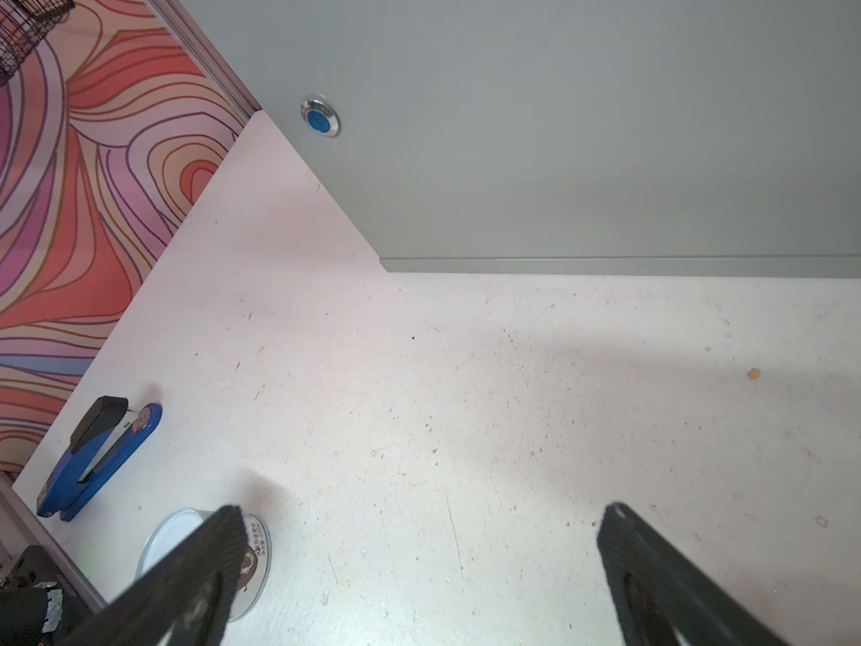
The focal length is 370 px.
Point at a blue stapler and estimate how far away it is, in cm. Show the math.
Pixel: (112, 430)
Edges: (71, 435), (113, 473)
Apparent size = √((113 − 71)² + (473 − 435)²) = 57 px
Real size ≈ 6.3 cm
Distance = focal length × real size ÷ apparent size = 370 × 6.3 ÷ 57 = 40.9 cm
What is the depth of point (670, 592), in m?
0.07
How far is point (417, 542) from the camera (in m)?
0.27
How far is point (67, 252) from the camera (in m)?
0.60
